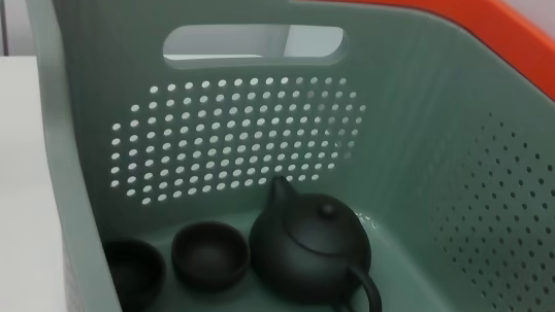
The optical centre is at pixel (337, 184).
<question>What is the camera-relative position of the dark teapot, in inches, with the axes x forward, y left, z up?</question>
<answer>(15.1, 0.6, -1.6)</answer>
